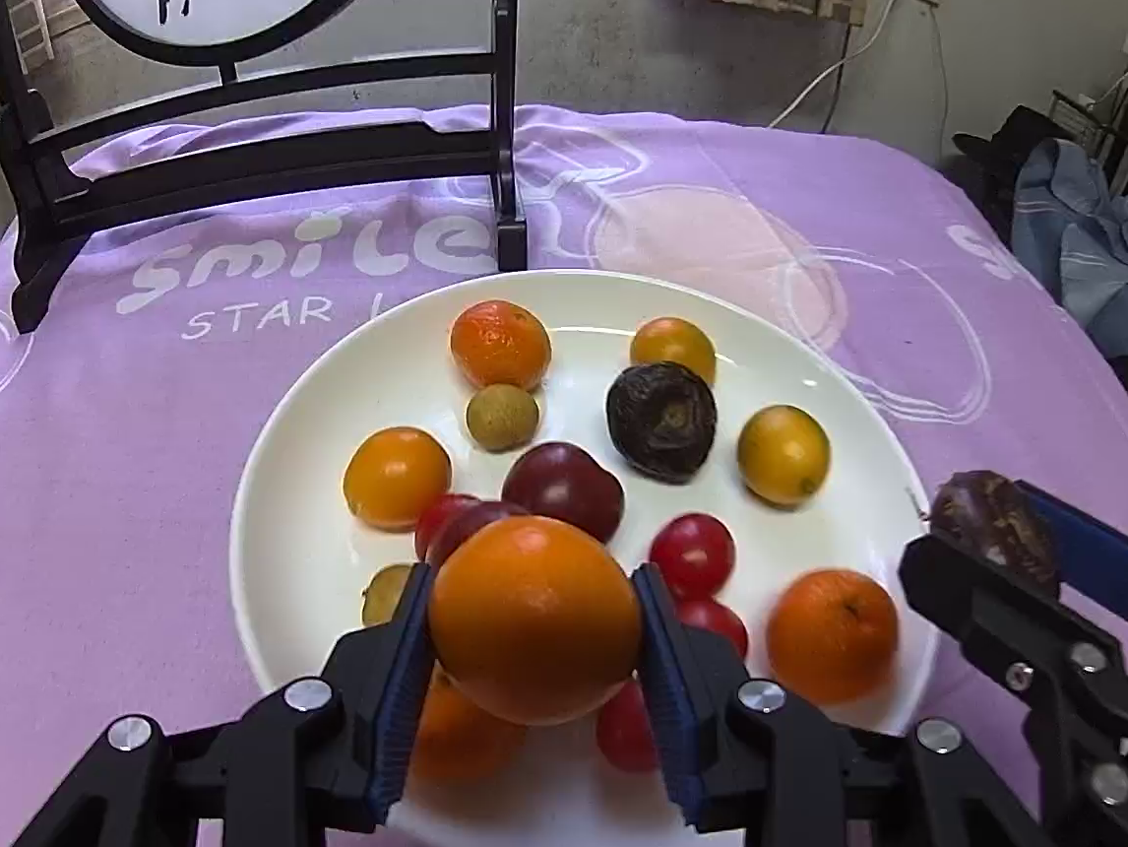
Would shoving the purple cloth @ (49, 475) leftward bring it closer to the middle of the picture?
no
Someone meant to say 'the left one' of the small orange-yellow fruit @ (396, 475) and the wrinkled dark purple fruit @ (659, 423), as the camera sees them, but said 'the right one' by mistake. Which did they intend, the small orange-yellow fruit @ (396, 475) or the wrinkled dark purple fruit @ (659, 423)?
the small orange-yellow fruit
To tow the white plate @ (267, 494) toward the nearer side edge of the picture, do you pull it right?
no
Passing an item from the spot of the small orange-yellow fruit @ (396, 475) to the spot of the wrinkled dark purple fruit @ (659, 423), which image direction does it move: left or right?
right
